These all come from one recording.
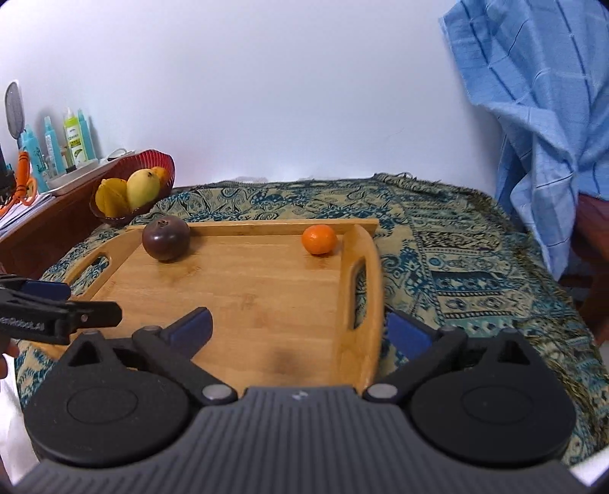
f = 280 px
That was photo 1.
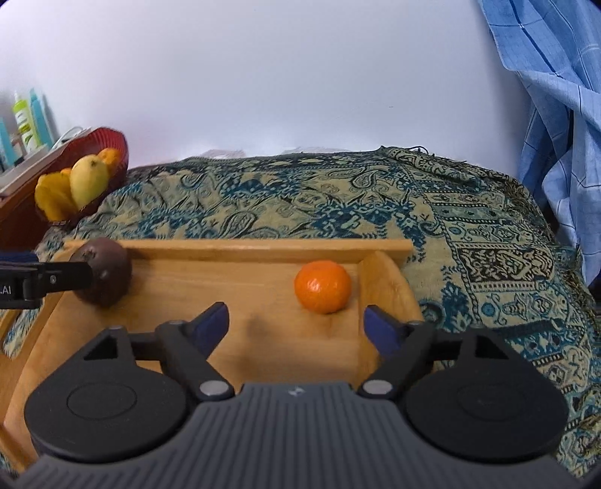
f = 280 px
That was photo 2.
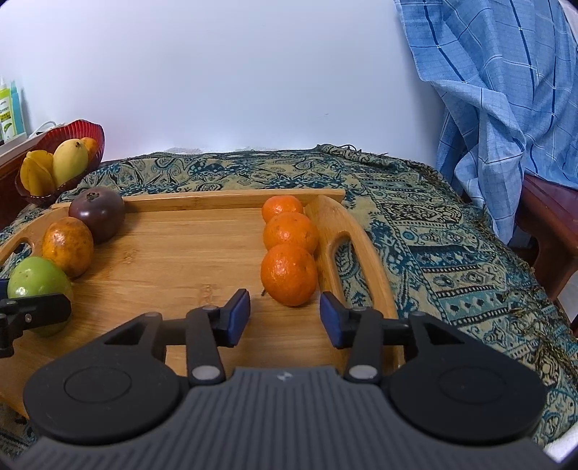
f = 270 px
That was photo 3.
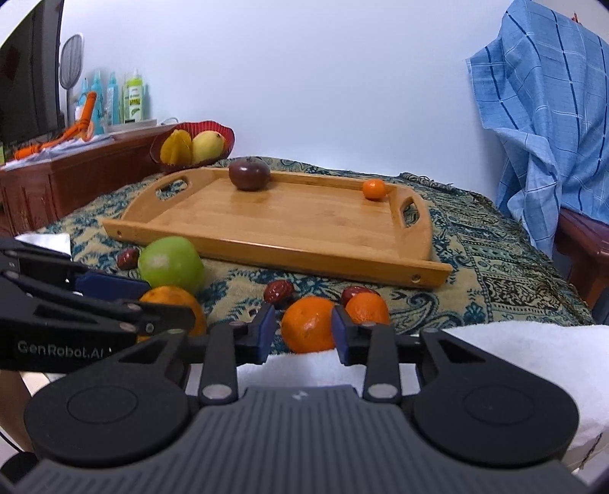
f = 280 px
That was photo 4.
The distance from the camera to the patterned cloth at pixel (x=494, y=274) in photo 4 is 266 mm.
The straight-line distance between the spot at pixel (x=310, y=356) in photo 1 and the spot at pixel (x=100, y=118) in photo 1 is 971 mm.
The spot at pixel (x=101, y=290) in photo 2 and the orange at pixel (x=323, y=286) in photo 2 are 180 mm apart.
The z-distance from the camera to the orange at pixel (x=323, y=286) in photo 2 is 172 mm.
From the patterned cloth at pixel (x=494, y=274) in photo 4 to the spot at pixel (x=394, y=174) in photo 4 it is 557 mm.
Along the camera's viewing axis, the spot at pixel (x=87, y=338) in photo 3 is 143 mm out.
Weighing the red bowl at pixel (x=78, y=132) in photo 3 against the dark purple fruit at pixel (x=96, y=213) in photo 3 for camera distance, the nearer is the dark purple fruit.
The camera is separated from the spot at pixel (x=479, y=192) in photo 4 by 723 mm.
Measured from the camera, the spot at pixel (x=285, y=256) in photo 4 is 250 mm away.
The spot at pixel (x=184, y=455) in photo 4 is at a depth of 36 mm.
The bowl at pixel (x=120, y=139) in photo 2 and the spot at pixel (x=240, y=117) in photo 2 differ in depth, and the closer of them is the bowl at pixel (x=120, y=139) in photo 2.
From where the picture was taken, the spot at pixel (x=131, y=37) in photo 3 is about 428 mm away.
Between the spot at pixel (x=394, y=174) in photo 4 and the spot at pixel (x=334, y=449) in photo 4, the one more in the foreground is the spot at pixel (x=334, y=449) in photo 4.
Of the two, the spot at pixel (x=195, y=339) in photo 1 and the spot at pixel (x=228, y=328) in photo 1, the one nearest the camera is the spot at pixel (x=195, y=339) in photo 1.
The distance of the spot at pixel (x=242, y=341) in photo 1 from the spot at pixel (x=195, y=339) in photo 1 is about 123 mm.
